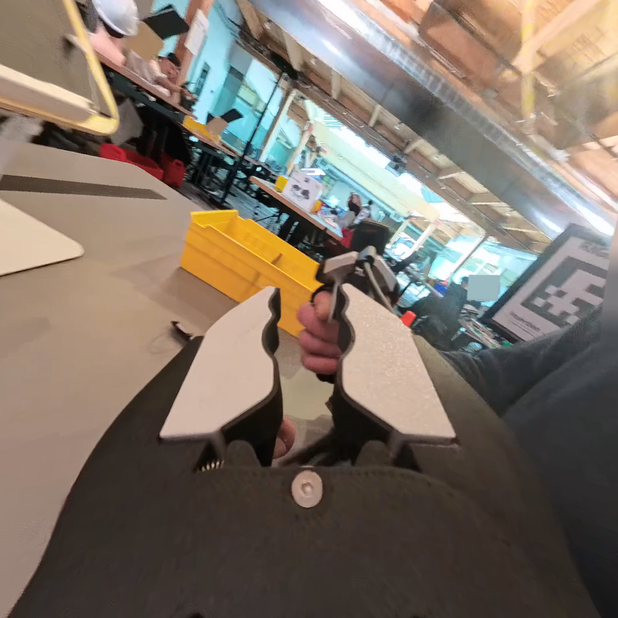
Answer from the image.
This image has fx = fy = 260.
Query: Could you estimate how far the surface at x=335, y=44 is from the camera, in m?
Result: Close to 3.47 metres.
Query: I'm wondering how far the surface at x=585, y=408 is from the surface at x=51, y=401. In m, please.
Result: 0.49 metres
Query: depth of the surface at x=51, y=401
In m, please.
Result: The camera is 0.20 metres from the surface at x=51, y=401.
